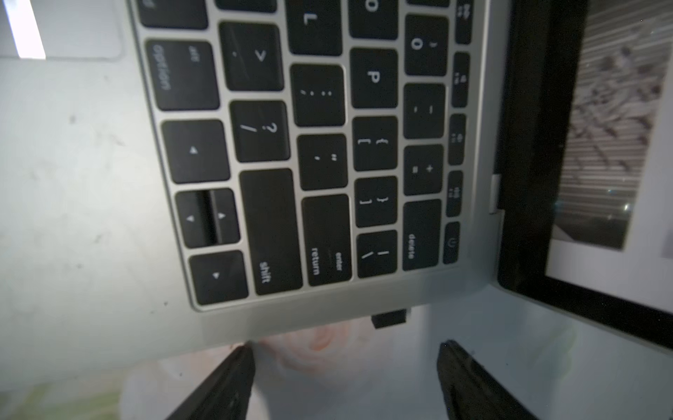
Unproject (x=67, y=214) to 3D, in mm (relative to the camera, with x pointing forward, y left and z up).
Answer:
(69, 79, 1)

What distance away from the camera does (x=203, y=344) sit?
8.8 centimetres

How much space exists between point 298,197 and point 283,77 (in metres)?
0.03

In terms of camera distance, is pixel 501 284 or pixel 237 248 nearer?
pixel 237 248

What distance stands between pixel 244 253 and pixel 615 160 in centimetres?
12.5

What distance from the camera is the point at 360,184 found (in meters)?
0.08

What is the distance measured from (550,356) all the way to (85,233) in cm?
23.3

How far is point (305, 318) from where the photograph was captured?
0.09m

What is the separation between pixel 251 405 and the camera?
0.339ft

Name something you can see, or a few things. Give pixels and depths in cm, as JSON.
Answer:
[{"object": "wireless mouse receiver", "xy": [389, 317], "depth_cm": 10.8}, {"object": "laptop", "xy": [109, 182], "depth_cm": 7.0}]

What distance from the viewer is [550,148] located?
0.286 feet

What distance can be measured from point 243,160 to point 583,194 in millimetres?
117

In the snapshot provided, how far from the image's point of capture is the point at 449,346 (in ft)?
0.28

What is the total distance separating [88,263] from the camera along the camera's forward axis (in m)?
0.07

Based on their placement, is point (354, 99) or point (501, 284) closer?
point (354, 99)

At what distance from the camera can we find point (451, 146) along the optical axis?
91 mm

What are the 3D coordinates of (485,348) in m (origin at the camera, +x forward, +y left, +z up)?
(0.131, -0.081, -0.068)
